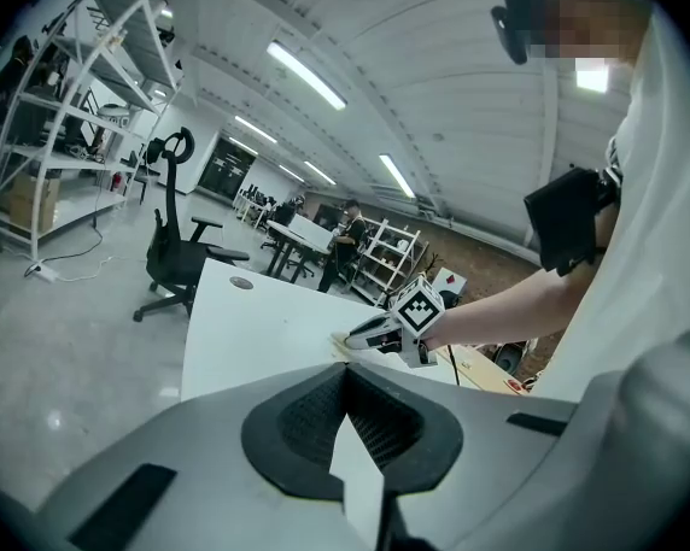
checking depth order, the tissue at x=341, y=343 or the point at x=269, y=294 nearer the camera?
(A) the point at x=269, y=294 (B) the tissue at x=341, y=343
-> B
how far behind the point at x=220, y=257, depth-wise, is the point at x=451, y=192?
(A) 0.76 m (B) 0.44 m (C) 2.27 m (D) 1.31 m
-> C
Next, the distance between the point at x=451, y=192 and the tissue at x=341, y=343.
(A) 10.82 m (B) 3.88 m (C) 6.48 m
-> B
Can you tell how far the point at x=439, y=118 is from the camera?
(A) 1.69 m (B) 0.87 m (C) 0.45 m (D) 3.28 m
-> A
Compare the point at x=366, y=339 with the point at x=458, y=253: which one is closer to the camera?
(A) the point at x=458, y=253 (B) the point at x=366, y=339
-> B
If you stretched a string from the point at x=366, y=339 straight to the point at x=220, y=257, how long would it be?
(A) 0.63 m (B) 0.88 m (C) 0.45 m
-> B
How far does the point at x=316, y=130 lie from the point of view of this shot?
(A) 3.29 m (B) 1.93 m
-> A
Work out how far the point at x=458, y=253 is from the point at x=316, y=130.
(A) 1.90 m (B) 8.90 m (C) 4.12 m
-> C
